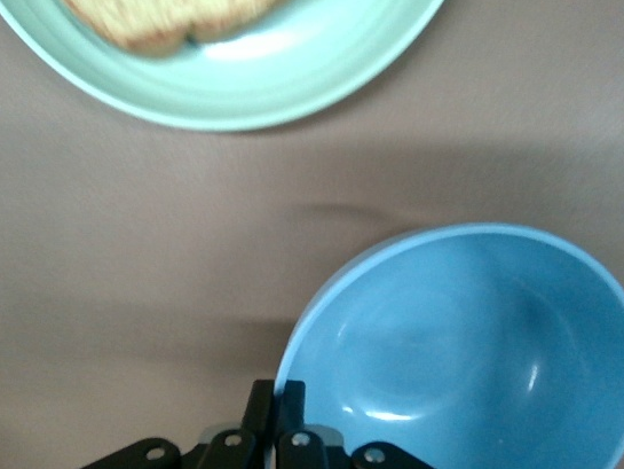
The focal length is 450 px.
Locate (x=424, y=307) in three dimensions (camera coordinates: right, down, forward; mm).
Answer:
(50, 33, 197)

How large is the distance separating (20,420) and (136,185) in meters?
0.151

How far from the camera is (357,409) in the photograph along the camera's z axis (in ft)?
0.669

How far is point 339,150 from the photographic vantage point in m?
0.204

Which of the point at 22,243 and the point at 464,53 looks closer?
the point at 464,53

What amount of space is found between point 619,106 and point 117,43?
0.214 meters

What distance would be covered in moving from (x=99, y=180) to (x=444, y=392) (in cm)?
19.2

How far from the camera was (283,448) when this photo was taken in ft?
0.367

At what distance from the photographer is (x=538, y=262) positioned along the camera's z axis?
0.167 metres

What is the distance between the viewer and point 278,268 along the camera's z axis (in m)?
0.216

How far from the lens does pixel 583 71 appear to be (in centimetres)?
19.5

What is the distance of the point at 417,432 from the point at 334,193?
0.119 meters

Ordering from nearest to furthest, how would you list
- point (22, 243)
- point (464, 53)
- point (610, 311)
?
point (610, 311) < point (464, 53) < point (22, 243)

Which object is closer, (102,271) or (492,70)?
(492,70)

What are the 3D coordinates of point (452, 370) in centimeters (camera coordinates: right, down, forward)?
(6.6, 6.4, 20.5)

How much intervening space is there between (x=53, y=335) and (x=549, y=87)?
26.6cm

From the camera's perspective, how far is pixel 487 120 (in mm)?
200

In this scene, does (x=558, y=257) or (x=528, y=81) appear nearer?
(x=558, y=257)

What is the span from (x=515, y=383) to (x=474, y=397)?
19 mm

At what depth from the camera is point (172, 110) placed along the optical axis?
0.596ft

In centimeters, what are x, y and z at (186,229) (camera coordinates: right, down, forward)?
(-6.0, -0.2, 21.3)

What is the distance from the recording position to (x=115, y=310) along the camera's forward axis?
22.2 centimetres

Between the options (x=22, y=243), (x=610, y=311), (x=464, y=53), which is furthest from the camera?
(x=22, y=243)
